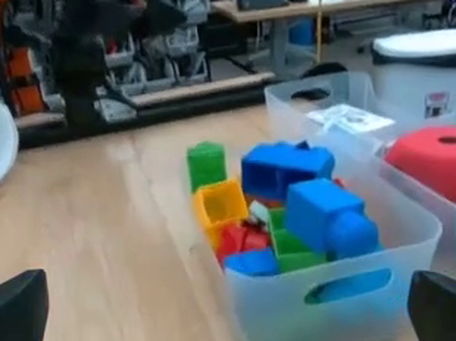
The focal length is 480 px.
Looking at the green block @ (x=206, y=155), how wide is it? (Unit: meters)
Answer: 0.031 m.
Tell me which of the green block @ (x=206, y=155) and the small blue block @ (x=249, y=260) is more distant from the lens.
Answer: The green block.
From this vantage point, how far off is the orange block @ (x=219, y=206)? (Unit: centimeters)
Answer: 40.2 cm.
